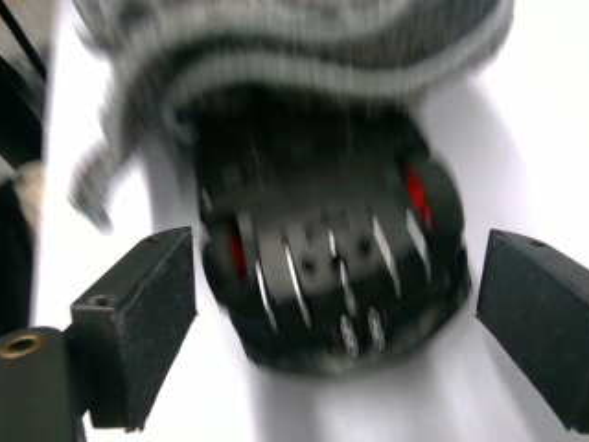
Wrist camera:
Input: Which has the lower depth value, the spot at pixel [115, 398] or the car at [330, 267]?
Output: the spot at pixel [115, 398]
